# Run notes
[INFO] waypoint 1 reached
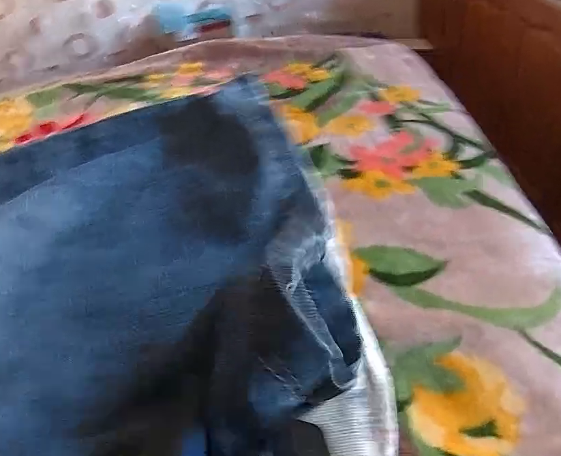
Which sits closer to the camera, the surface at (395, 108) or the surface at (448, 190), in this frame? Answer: surface at (448, 190)
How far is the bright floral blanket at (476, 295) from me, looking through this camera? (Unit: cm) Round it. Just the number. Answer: 54
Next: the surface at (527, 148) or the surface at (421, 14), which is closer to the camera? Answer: surface at (527, 148)
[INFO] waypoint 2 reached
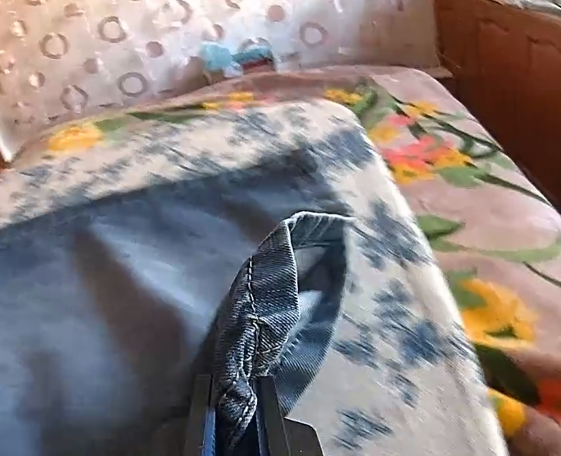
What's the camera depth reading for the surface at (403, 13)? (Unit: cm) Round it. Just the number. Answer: 186
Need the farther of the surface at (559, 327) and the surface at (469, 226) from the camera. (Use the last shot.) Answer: surface at (469, 226)
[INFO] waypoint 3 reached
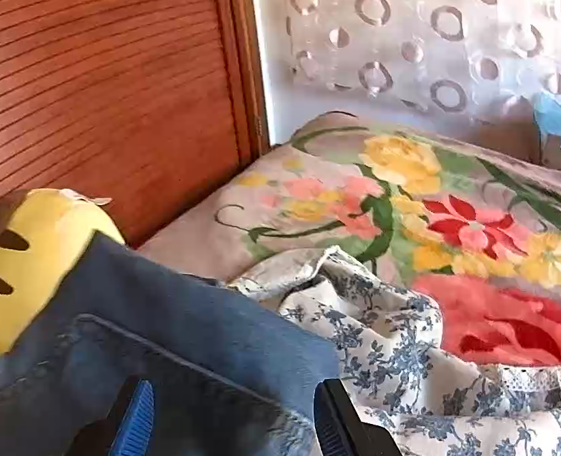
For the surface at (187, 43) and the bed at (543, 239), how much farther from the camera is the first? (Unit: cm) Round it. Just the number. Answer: 11
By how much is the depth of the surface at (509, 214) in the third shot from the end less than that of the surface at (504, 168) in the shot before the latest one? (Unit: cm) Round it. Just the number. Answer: 18
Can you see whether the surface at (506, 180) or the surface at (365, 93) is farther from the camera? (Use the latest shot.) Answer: surface at (365, 93)
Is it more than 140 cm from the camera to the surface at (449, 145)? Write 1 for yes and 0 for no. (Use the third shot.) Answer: 0
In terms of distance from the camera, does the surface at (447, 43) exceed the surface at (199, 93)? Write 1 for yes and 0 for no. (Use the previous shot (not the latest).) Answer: 1
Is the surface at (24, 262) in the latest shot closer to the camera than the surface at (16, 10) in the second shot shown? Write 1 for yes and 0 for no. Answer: 1
